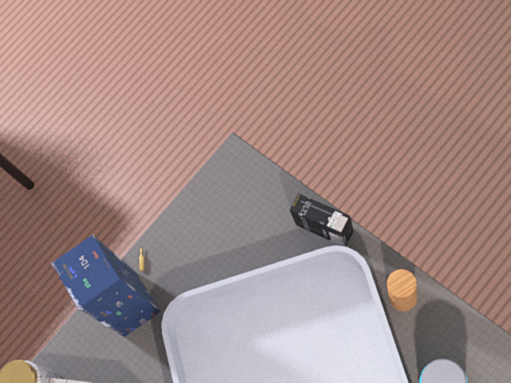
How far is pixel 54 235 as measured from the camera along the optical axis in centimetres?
241.7

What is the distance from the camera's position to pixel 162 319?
127.1 cm

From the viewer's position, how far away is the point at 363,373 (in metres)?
1.244

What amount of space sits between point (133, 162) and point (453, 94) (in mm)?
903

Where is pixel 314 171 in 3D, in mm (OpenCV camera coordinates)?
(160, -55, 2344)

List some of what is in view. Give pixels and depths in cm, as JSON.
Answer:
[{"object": "cylinder", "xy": [402, 290], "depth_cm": 119.5}]

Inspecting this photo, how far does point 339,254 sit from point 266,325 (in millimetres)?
153

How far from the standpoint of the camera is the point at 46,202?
2.459 m

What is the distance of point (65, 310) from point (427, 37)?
1.246 metres

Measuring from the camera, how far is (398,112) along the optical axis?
2361 millimetres

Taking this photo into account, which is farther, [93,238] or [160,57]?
[160,57]

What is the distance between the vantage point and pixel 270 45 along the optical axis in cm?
250.7

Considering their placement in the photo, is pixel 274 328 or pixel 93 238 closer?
pixel 93 238

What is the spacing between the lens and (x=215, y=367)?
1286 mm

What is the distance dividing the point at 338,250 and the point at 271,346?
175mm

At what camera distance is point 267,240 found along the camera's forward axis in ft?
4.413

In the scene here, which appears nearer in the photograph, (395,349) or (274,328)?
(395,349)

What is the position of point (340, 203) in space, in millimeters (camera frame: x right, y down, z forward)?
(225, 31, 2299)
